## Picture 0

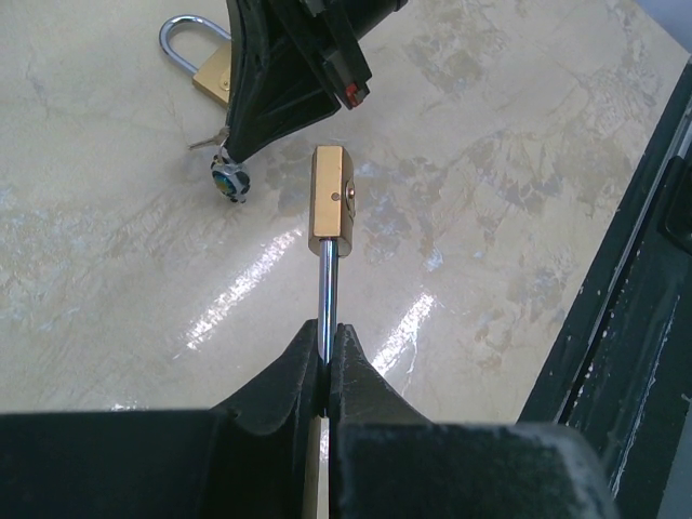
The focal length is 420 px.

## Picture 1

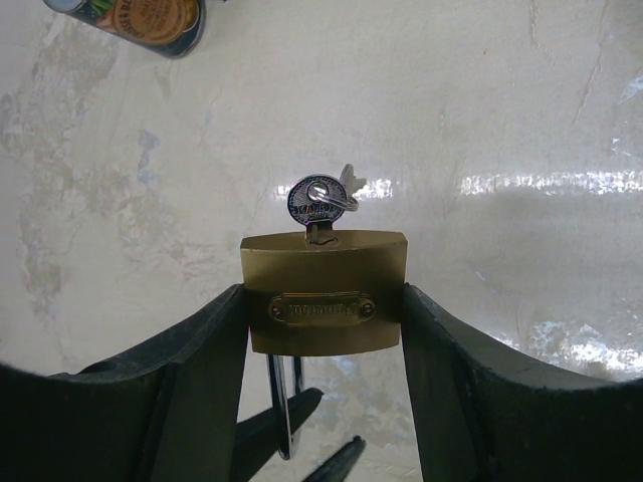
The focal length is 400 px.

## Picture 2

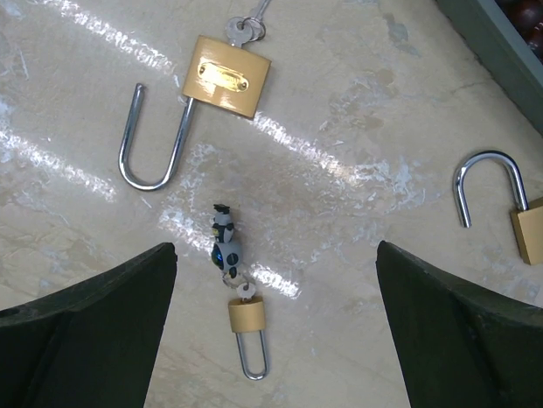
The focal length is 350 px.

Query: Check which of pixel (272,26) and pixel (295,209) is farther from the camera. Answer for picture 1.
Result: pixel (272,26)
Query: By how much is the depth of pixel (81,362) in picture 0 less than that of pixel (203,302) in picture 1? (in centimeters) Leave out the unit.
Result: 13
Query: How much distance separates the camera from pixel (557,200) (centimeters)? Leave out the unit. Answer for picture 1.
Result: 27
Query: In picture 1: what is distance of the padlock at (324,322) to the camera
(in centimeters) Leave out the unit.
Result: 13
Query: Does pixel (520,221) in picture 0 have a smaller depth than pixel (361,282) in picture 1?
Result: Nope.
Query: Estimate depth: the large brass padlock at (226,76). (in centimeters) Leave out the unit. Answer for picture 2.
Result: 25
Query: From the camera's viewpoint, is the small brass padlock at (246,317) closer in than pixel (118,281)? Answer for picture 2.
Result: Nope.
